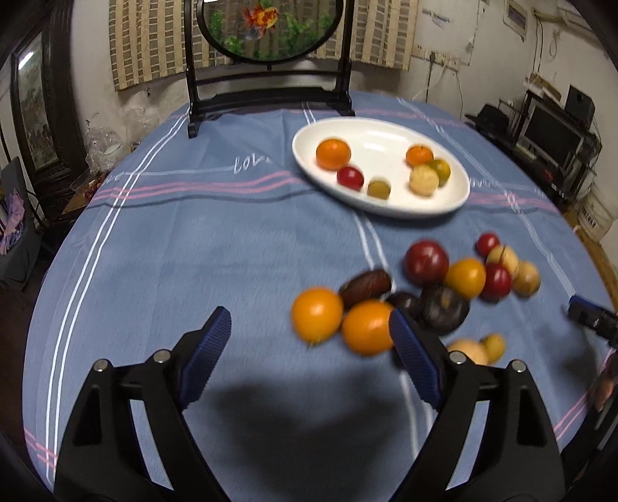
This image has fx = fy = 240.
Checking: how far is the spot at pixel <230, 372> from my camera right now?
=> 6 inches
Distance of the spot at pixel <428, 102> from camera < 20 inches? Reply YES or NO.
=> NO
How far away does the spot at pixel <335, 284> sit from the point where this was shot?
=> 8 inches
